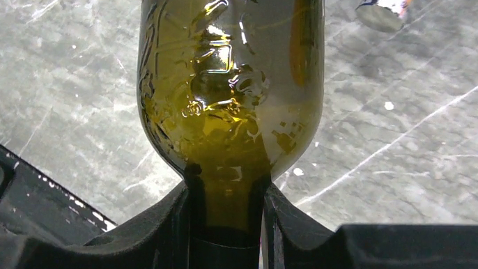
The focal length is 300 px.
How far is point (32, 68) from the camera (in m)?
0.281
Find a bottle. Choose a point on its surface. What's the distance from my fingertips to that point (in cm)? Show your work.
Where the fingertips would meet: at (230, 187), depth ≈ 14.9 cm
Bottle: at (229, 88), depth ≈ 10.1 cm
Forward = object depth − fingertip depth = 10.1 − 14.9 = -4.8 cm
Right of the fingertips ≈ 0.1 cm
Down from the fingertips ≈ -3.9 cm
Straight-line distance = √(forward² + right² + down²) = √((-4.8)² + 0.1² + (-3.9)²) = 6.2 cm
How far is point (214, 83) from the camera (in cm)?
10.1
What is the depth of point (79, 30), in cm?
27.5
